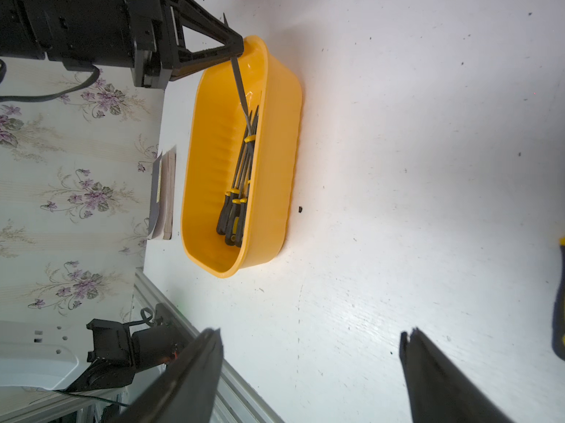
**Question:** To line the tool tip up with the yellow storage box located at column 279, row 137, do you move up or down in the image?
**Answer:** up

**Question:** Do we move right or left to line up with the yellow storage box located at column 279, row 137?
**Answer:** left

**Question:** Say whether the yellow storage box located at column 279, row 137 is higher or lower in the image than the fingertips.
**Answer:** higher

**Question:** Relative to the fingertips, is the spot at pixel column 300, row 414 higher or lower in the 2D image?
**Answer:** lower

